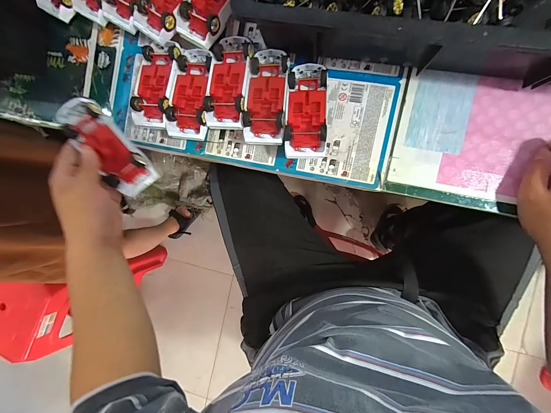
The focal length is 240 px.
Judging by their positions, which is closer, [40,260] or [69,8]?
[69,8]

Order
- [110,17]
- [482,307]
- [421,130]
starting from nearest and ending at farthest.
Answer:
1. [421,130]
2. [110,17]
3. [482,307]

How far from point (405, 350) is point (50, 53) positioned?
0.681 meters

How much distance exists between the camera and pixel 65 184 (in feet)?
0.927

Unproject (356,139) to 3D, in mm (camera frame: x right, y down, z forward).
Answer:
(112, -93, 328)

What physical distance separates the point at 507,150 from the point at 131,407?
1.769 feet

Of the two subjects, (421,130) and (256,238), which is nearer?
(421,130)

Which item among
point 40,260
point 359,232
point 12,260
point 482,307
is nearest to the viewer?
point 482,307

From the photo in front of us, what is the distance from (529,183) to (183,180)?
100.2 cm

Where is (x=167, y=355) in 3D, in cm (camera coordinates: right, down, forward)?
(-47.5, 65.4, 104.2)

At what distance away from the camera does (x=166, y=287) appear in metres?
1.104

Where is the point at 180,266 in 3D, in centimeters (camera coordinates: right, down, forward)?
(-44.9, 28.3, 112.7)

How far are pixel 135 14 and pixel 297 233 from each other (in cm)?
42.8

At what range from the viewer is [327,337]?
295 millimetres

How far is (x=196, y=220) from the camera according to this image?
1109 millimetres

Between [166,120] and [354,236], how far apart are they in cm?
88.8

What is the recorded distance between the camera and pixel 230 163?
35.8 cm

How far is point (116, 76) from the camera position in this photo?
1.257ft

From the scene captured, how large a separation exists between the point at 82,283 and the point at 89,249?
0.042m

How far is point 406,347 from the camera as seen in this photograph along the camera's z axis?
10.61 inches

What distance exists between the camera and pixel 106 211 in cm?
30.3

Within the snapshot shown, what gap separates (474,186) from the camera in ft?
1.001
